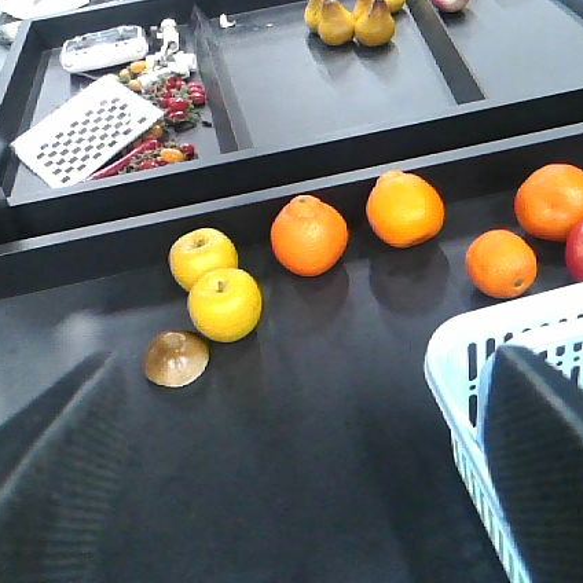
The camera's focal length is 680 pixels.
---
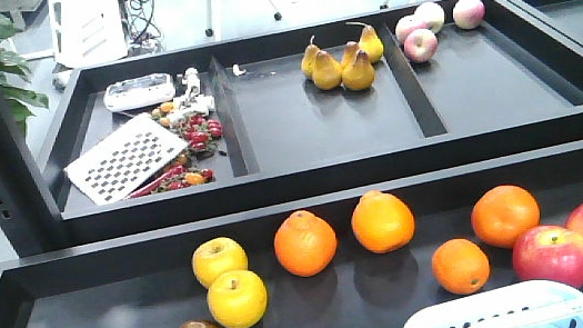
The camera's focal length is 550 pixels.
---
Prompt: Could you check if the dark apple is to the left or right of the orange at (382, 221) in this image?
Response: right

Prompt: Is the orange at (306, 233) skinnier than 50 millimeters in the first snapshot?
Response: no

